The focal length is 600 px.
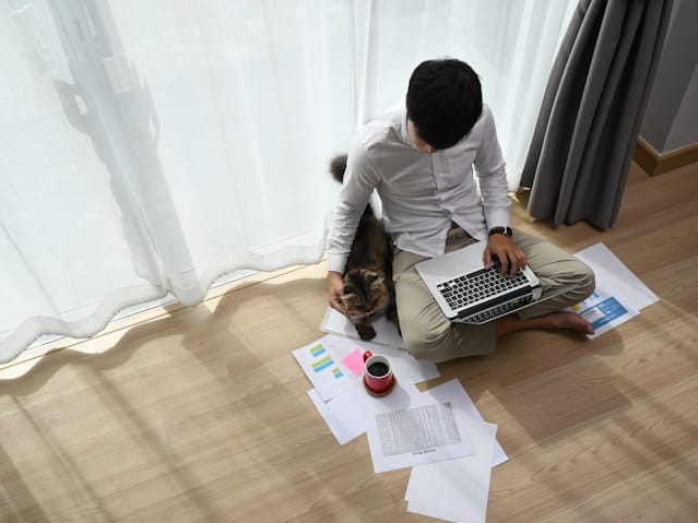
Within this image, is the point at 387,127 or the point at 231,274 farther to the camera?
the point at 231,274

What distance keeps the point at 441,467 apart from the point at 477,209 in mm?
742

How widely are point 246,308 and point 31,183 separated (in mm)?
746

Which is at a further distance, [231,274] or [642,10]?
[231,274]

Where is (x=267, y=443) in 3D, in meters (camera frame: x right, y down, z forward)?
(-0.23, 0.50, 1.64)

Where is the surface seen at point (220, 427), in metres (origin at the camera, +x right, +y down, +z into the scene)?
(-0.36, 0.47, 1.67)

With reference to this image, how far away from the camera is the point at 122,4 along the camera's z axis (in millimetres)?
1248

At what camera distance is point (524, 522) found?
1.48 meters

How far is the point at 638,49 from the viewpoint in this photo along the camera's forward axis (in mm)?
1657

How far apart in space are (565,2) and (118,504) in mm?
1869

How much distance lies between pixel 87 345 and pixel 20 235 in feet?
1.56

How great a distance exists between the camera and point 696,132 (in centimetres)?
220

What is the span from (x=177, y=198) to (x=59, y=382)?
678 millimetres

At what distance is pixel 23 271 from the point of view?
63.2 inches

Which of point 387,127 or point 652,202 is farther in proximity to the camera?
point 652,202

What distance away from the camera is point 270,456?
1616 millimetres

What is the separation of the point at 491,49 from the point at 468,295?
0.75m

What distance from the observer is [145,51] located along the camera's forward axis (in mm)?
1332

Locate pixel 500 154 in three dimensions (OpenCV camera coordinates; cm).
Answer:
(44, -31, 173)

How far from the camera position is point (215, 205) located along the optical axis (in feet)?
5.67

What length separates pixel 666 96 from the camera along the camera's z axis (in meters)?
2.08
